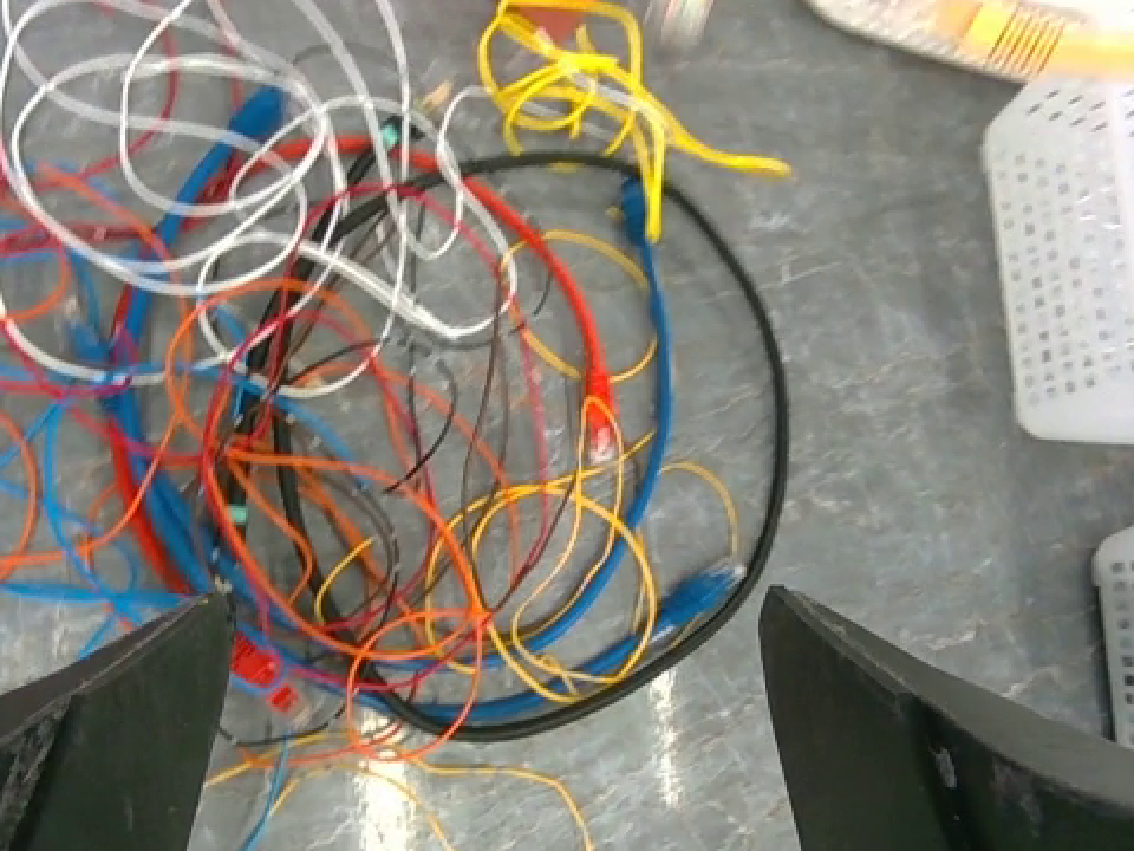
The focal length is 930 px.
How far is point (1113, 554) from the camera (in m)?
0.527
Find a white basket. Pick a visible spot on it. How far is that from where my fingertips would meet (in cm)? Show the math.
Where the fingertips would meet: at (494, 619), depth ~ 14.9 cm
White basket: at (1118, 180), depth ~ 43.8 cm
Forward = object depth - fingertip depth = 43.8 - 14.9 = 28.9 cm
Right of the fingertips ~ 29.5 cm
Down from the fingertips ~ -17.3 cm
Straight-line distance = sqrt(forward**2 + right**2 + down**2) = sqrt(28.9**2 + 29.5**2 + (-17.3)**2) = 44.8 cm
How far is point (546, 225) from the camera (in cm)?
42.6
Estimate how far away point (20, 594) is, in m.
0.315
